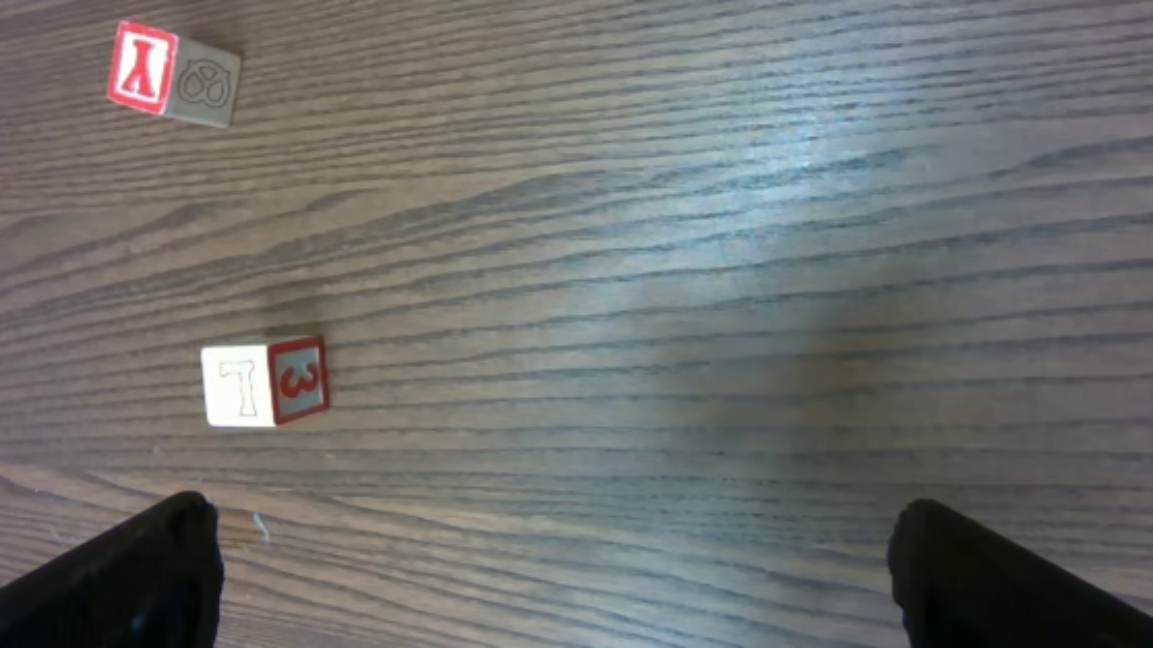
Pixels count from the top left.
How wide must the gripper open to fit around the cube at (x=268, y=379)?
29 mm

